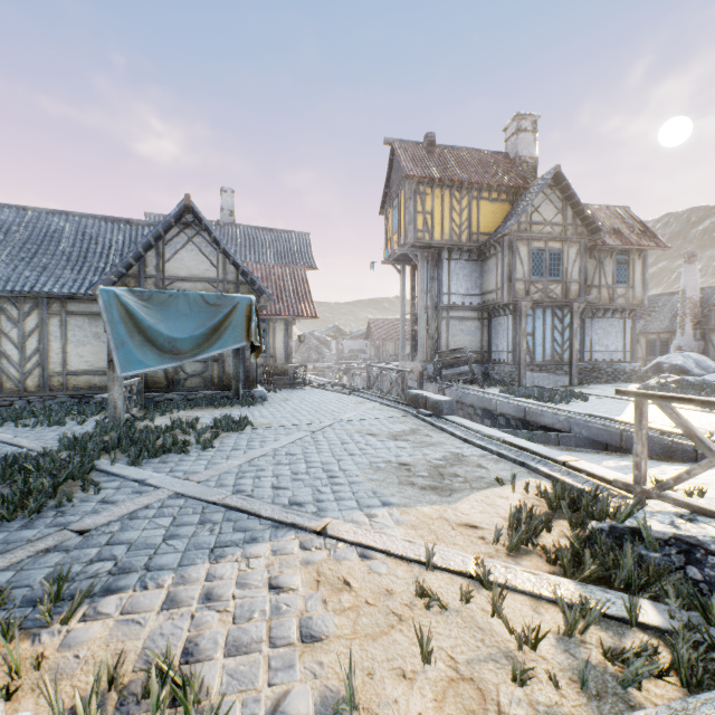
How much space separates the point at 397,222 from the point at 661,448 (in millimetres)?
15362

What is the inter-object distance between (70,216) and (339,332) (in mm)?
58546

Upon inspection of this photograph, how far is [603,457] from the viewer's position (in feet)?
24.6

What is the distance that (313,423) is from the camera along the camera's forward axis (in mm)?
8617

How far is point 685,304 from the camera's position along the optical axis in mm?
23406

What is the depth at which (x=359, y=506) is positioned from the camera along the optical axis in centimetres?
412

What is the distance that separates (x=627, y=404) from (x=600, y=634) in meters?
11.6

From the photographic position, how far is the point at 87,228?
12031 millimetres

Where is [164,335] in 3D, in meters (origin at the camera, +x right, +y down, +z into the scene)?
(-4.24, -0.48, 7.87)

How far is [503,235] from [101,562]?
57.2ft

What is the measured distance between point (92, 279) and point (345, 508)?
11.2 metres

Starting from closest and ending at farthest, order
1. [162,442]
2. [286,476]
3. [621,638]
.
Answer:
[621,638] → [286,476] → [162,442]

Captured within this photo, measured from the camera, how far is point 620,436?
784 centimetres

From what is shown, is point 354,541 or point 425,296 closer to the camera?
point 354,541

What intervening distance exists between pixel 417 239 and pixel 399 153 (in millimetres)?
4886

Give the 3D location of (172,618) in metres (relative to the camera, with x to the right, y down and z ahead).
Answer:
(-1.25, 1.76, 2.42)

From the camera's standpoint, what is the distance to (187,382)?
11.5m

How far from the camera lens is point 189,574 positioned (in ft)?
9.45

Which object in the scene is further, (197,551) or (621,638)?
(197,551)

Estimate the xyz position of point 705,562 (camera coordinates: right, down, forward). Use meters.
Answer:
(2.60, 1.53, 2.67)

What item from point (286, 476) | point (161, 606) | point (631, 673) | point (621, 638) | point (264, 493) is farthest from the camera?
point (286, 476)

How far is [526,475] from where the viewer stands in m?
5.14

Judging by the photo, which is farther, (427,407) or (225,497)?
(427,407)
